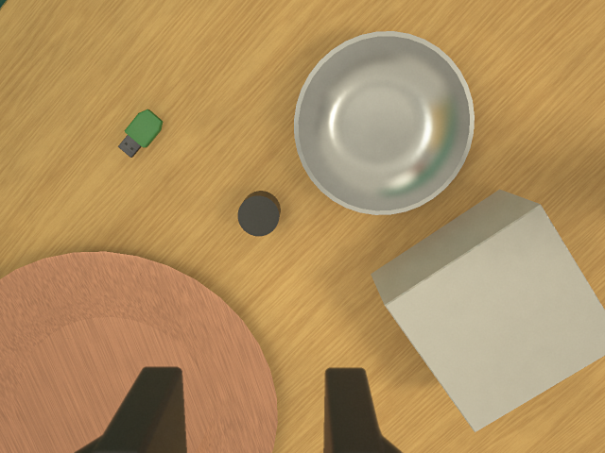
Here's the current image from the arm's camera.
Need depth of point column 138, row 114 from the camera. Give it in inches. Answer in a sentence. The camera is separated from point column 138, row 114 by 13.8 in.
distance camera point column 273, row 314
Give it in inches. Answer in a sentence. From where the picture was taken, point column 273, row 314 is about 15.4 in away.
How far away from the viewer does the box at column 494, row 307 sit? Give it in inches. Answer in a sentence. The camera sees the box at column 494, row 307 at a depth of 12.6 in.
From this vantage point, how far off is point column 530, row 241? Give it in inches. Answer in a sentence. Relative to the camera, point column 530, row 241 sits at a depth of 12.2 in.
